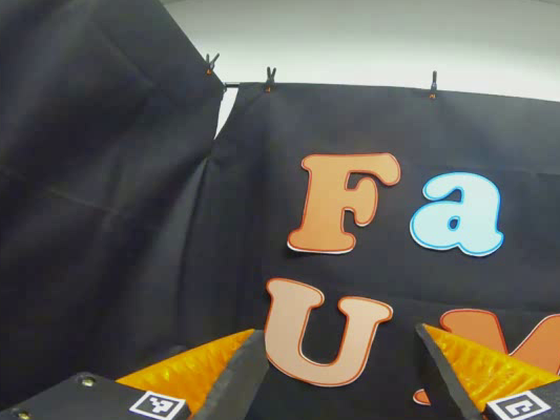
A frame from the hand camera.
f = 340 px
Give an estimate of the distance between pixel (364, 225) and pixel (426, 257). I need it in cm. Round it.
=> 17cm
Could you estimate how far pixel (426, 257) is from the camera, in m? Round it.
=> 0.68m
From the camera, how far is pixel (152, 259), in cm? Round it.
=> 84cm
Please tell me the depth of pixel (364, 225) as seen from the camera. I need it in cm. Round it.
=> 77cm
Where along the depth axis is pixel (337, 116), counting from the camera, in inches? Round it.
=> 34in
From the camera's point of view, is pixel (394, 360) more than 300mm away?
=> yes
